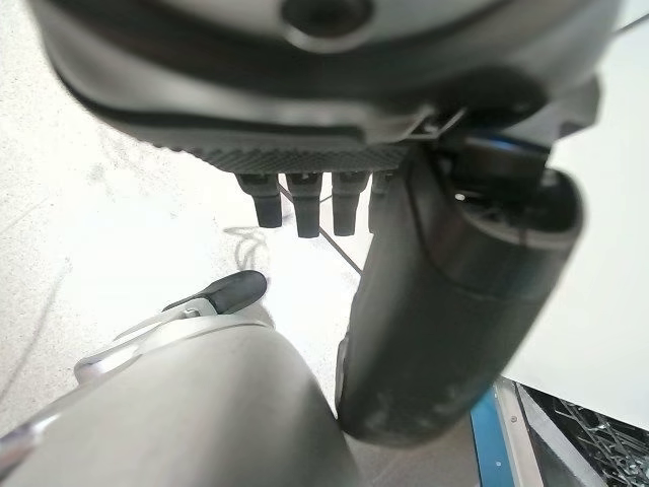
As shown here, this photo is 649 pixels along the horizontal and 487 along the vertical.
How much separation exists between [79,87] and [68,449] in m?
0.083

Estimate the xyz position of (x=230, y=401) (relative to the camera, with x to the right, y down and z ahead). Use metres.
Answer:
(-0.033, 0.045, 0.096)

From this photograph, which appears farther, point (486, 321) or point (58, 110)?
point (58, 110)

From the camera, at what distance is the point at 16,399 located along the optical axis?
56.1 centimetres

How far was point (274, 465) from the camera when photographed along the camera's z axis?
3.37 inches

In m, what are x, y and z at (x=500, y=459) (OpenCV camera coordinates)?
(0.239, 0.294, 0.450)

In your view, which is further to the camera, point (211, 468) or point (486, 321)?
point (211, 468)

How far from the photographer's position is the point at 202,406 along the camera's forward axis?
9.3 centimetres

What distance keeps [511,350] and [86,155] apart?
2.494ft

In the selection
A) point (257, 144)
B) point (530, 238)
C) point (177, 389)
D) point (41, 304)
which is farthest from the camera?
point (41, 304)

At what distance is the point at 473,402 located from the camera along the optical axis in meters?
0.069

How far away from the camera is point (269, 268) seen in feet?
2.188

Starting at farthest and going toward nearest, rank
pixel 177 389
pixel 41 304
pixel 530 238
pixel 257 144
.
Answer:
pixel 41 304
pixel 177 389
pixel 257 144
pixel 530 238

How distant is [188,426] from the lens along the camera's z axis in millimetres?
86

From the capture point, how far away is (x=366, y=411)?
7.3 centimetres

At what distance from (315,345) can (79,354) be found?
457 mm

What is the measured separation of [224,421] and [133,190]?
2.135 feet

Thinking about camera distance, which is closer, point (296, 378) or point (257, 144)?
point (257, 144)

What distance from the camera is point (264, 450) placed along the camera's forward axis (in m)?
0.088

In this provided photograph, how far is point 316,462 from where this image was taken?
0.097 m

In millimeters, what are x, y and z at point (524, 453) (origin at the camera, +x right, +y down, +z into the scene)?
(277, 288, 454)

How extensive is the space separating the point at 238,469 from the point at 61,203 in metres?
0.715

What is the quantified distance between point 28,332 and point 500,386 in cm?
85.9
